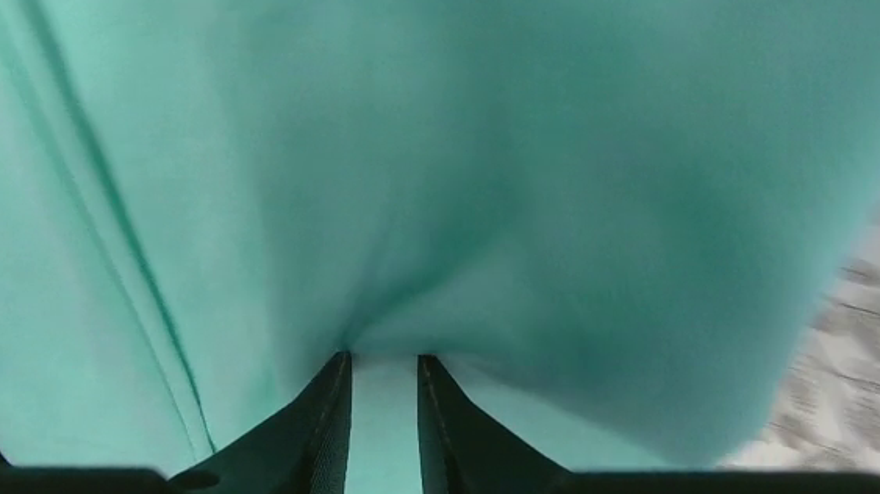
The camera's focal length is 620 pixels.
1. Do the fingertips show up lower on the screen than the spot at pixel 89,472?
No.
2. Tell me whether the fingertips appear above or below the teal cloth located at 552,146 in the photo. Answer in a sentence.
The fingertips appear below the teal cloth located at 552,146 in the photo.
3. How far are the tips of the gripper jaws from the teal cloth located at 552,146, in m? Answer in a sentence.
The teal cloth located at 552,146 is located 0.064 metres from the end effector's fingertips.
